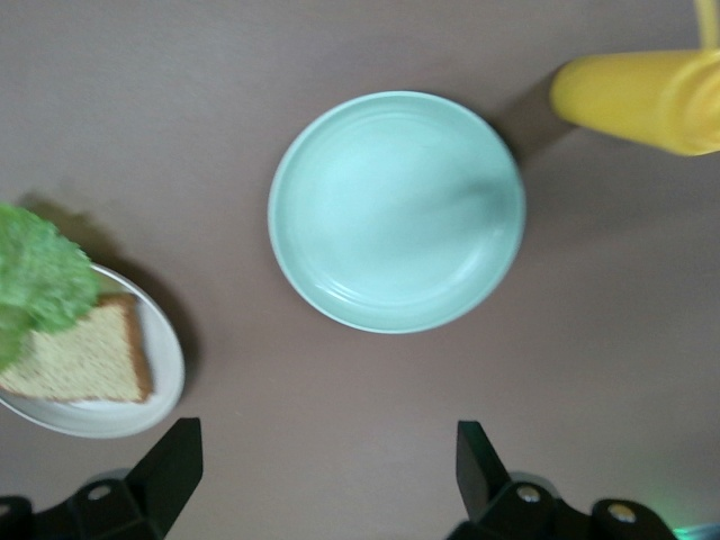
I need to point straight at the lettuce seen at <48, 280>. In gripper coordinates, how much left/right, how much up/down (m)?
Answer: left 0.244, up 0.030
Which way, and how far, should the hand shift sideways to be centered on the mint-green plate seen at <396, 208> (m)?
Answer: right 0.041
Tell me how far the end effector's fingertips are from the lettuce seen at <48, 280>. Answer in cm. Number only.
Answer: 31.5
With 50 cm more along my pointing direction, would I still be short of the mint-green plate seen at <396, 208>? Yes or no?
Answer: No
